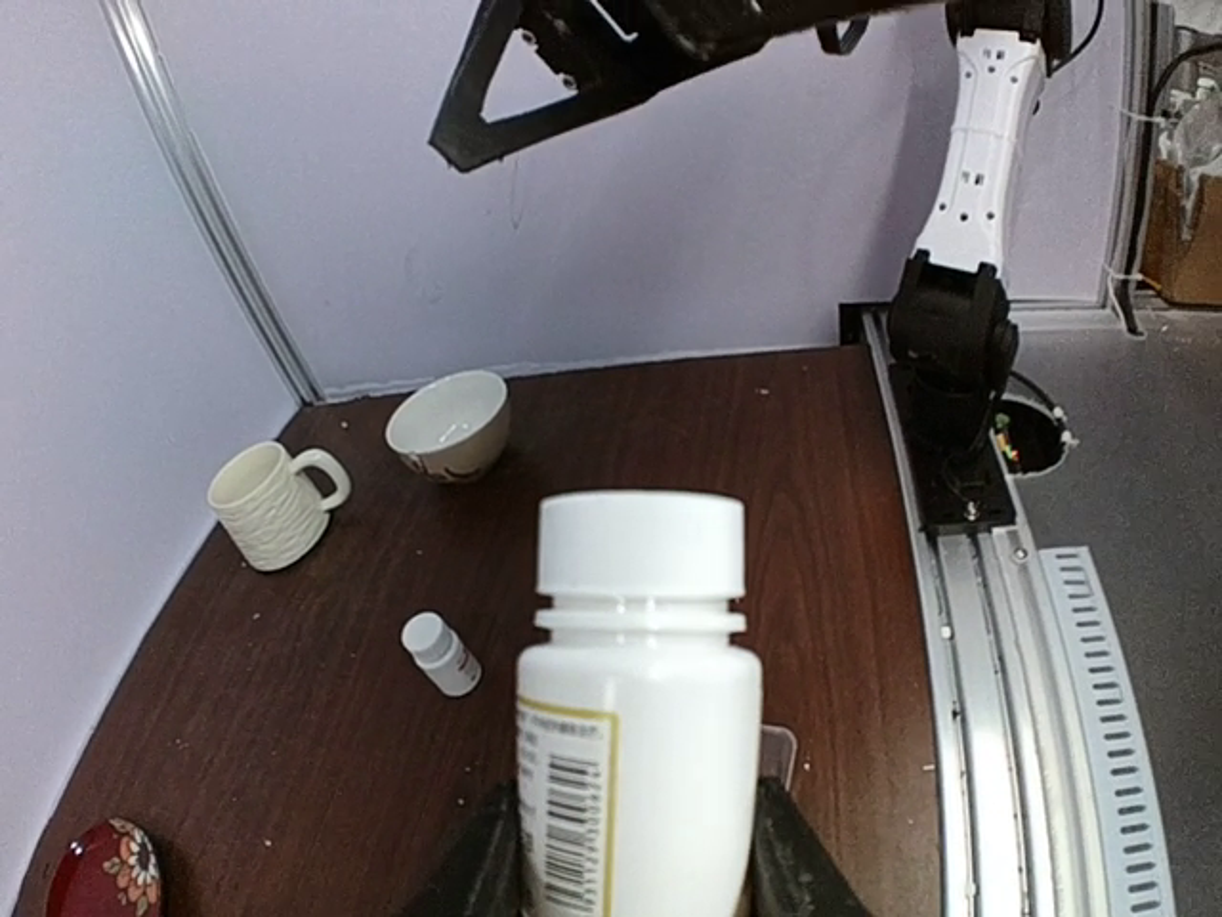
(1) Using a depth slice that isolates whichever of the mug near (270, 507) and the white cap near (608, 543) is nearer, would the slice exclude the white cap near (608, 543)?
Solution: No
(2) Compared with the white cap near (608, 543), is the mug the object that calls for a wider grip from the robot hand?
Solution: Yes
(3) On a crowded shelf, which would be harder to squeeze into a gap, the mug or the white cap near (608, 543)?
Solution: The mug
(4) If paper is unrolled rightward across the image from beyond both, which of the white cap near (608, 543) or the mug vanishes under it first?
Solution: The mug
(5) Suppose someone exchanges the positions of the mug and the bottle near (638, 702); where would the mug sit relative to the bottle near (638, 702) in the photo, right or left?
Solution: Right
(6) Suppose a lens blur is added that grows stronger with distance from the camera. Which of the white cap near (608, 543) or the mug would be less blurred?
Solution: The white cap
